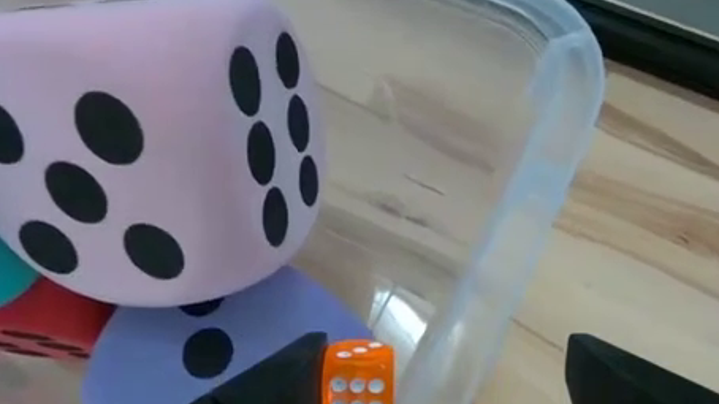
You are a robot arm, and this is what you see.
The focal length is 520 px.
- You're trying to reach the small orange die at <358, 379>. Move left or right?
= left
